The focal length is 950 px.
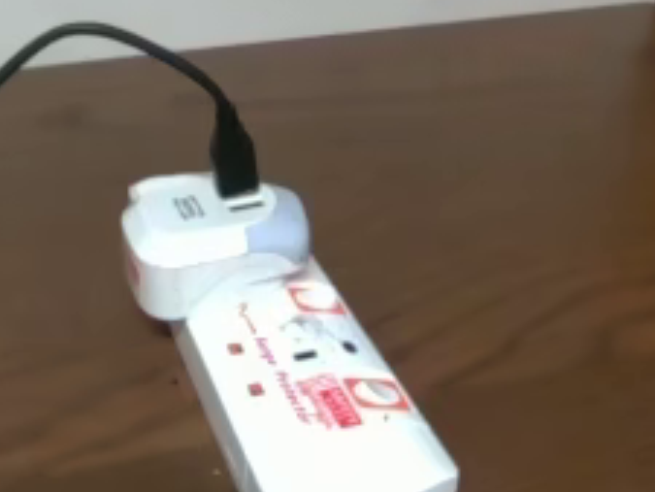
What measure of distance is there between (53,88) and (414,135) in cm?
22.5

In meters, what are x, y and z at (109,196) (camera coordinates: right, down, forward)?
(-0.111, -0.025, 0.470)

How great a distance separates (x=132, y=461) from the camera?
325 millimetres

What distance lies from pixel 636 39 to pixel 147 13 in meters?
0.344

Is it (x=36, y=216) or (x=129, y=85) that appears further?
(x=129, y=85)

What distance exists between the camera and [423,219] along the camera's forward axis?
46.9 centimetres

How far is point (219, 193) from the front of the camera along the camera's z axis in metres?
0.357

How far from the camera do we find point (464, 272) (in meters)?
0.436

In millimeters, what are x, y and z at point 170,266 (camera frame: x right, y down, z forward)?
(-57, 7, 335)

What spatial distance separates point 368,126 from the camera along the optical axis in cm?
55.3

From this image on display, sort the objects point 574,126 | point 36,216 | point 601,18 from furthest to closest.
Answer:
1. point 601,18
2. point 574,126
3. point 36,216

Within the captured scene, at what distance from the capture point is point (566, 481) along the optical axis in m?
0.335

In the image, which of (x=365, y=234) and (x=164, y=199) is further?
(x=365, y=234)

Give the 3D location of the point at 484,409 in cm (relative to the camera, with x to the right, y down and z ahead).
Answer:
(5.7, 6.0, 36.2)

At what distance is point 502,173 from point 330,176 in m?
0.092

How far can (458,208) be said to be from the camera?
482 millimetres

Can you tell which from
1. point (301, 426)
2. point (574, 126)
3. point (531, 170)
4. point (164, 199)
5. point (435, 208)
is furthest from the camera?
point (574, 126)

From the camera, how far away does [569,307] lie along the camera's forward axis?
419 mm

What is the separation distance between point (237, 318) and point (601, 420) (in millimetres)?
138

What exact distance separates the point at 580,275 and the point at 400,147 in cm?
13.6

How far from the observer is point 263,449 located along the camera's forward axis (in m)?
0.300

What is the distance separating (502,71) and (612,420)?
321 millimetres

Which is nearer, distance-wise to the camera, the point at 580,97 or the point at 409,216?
the point at 409,216
